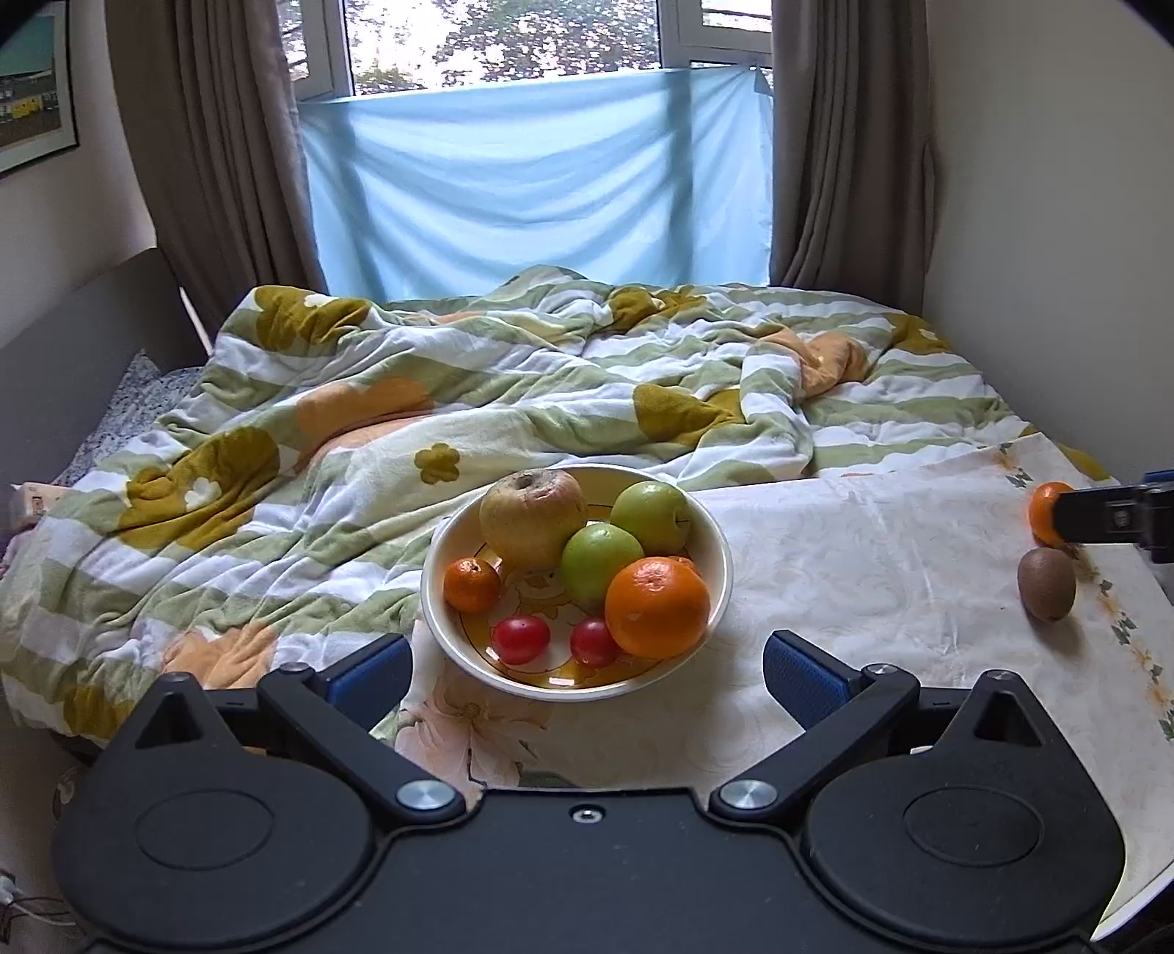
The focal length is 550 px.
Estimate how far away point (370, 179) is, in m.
1.208
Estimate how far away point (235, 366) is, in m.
0.859
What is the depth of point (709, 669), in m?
0.312
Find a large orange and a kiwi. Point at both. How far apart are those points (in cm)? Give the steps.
Large orange: at (658, 604), depth ~ 27.4 cm
Kiwi: at (1045, 571), depth ~ 29.4 cm
Difference across the image ~ 29.8 cm
Depth difference = 29.4 - 27.4 = 2.0 cm
Total distance = sqrt(difference across the image**2 + depth difference**2) = sqrt(29.8**2 + 2.0**2) = 29.9 cm
